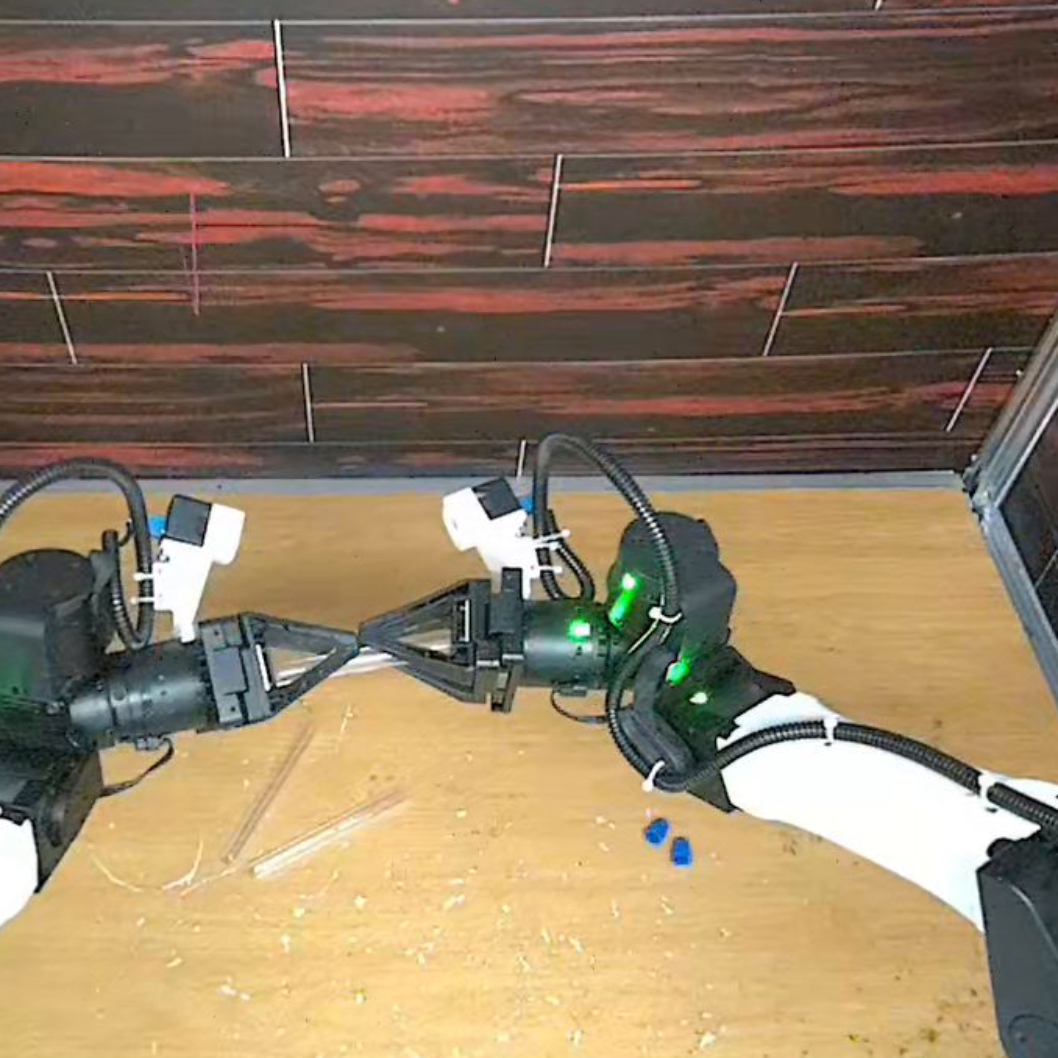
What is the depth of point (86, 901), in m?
0.93
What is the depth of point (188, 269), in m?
1.03
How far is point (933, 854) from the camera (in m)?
0.53
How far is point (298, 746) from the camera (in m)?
1.01
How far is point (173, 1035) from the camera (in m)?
0.87
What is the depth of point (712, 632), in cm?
66.3
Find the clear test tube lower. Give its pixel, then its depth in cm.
(387, 809), 97.8 cm
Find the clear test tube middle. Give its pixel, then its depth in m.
(298, 751), 1.010 m
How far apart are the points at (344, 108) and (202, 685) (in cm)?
50.5
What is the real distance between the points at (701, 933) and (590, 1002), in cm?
10.7
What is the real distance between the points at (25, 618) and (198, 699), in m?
0.12
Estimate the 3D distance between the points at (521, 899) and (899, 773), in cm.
42.7
